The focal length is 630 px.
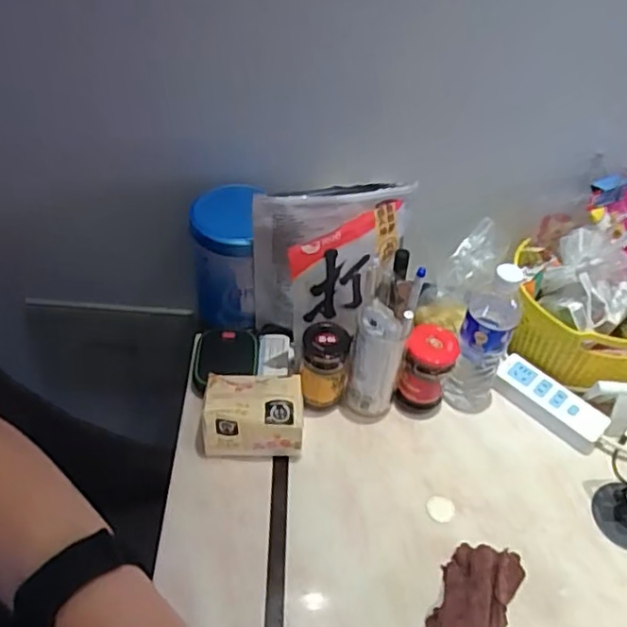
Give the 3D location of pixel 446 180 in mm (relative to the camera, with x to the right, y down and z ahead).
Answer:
(219, -220, 1031)

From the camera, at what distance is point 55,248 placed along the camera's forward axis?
3.454 feet

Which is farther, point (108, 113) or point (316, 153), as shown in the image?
point (316, 153)

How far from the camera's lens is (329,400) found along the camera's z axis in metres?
0.867

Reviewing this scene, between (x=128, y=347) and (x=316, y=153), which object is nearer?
(x=316, y=153)

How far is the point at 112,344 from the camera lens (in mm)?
1179

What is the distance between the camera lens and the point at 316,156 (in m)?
0.974

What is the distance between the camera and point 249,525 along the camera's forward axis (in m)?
0.750

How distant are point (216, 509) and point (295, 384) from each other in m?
0.181

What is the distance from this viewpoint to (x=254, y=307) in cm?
93.3

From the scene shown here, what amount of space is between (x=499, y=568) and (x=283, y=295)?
1.480 ft

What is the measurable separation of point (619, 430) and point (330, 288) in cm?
45.5

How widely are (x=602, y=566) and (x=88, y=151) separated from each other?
0.873 meters

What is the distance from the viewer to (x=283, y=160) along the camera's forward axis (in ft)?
3.194

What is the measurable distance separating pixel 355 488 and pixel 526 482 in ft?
0.738

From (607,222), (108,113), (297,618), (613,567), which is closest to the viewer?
(297,618)

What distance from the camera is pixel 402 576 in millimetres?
722

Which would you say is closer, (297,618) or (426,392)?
(297,618)

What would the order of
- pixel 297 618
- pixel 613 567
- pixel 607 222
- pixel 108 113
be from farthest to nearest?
pixel 607 222, pixel 108 113, pixel 613 567, pixel 297 618

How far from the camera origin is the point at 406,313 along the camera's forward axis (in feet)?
2.512

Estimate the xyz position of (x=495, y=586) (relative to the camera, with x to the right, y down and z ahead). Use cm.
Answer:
(19.9, 29.9, 68.8)

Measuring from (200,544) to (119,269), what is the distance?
55.5 centimetres

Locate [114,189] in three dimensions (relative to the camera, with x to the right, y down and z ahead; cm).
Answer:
(-30.8, -19.3, 97.2)
